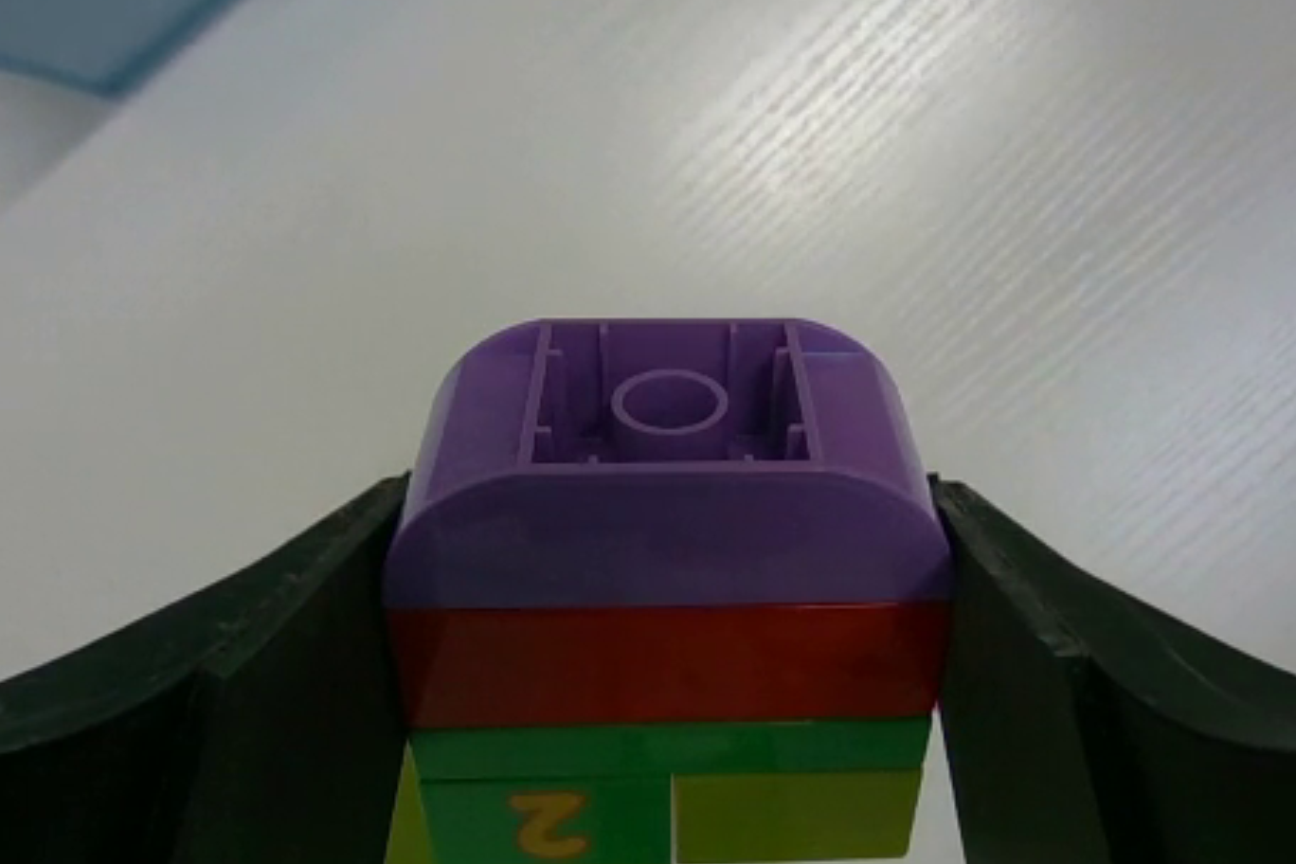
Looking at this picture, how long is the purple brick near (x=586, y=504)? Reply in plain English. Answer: 0.055 m.
